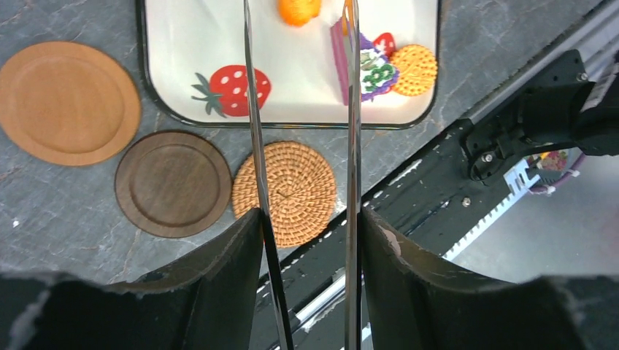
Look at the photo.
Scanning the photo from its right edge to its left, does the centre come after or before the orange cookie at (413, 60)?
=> after
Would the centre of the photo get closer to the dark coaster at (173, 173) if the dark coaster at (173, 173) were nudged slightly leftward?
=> no
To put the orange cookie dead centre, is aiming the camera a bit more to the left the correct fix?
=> no
